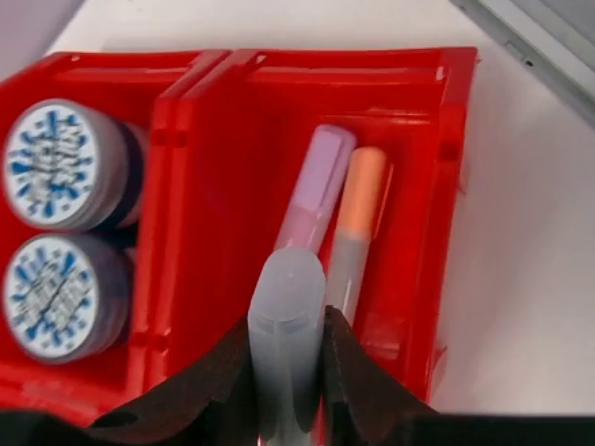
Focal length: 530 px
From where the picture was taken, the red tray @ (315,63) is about 26 centimetres away.
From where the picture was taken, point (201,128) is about 24 centimetres away.
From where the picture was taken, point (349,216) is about 26 centimetres away.
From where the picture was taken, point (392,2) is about 28 centimetres away.
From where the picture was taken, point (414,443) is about 3 centimetres away.
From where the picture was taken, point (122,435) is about 6 centimetres away.
